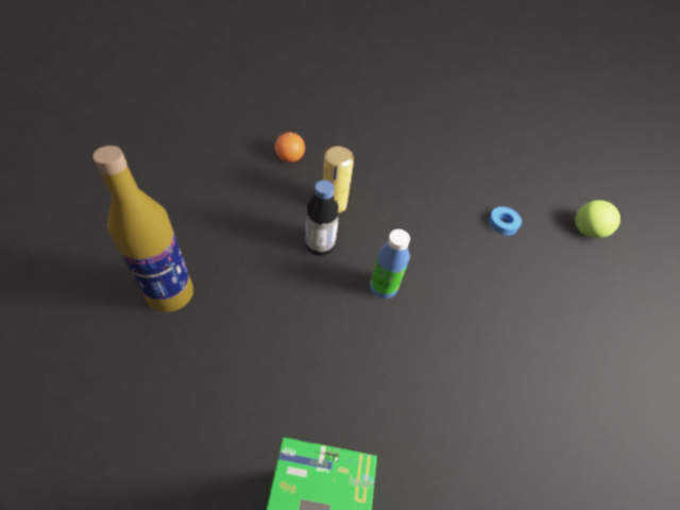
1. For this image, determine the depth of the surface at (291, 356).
67 centimeters
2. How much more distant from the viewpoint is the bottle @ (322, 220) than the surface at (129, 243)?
16 centimeters
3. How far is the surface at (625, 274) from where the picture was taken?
83 centimeters
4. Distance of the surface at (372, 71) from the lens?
120 centimeters
